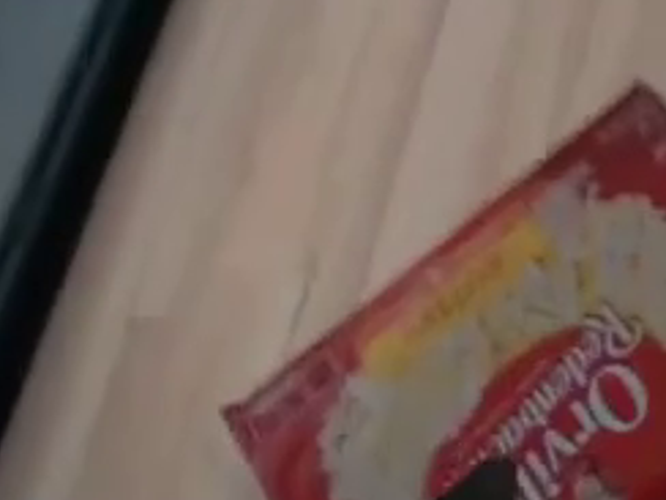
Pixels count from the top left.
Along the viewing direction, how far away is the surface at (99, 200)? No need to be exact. About 376 mm
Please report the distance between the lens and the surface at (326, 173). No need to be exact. About 318 mm
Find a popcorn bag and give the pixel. (574, 386)
